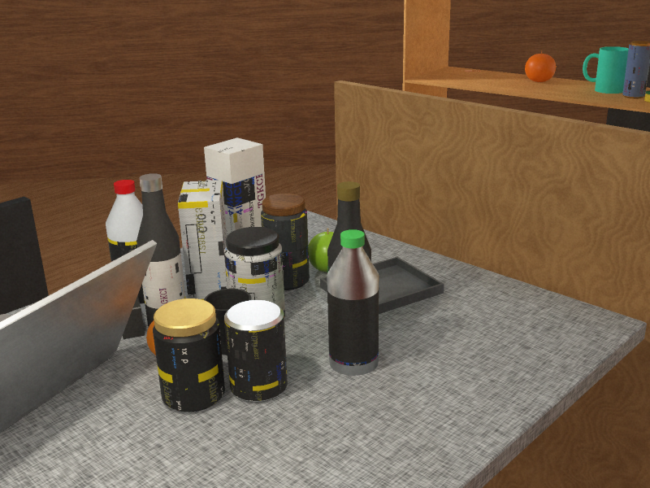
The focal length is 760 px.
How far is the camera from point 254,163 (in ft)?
4.155

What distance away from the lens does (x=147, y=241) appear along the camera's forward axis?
3.480 ft

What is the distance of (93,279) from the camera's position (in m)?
0.857

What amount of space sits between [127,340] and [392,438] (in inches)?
17.15

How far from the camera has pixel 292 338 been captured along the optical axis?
109.0 cm

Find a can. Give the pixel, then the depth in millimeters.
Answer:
[256,350], 915 millimeters

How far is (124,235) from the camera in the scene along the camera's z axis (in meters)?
1.121

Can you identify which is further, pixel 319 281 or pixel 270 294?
pixel 319 281

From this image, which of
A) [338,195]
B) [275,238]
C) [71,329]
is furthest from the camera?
[275,238]

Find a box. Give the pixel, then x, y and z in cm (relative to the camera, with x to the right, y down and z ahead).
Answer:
[203, 237], at (-18.6, -1.1, 116.0)

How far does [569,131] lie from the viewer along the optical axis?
1257mm

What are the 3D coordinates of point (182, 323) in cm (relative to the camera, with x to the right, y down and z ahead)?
(-16.8, 9.3, 89.1)

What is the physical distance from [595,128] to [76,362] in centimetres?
86.7

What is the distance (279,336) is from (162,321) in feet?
0.462

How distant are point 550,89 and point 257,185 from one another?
106.2 cm

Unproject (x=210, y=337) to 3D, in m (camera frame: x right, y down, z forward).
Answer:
(-0.137, 0.111, 0.904)

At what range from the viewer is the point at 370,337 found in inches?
38.75

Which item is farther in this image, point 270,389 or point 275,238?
point 275,238

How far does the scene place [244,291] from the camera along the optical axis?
1064mm

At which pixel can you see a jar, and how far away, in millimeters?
(188, 355), 895 millimeters
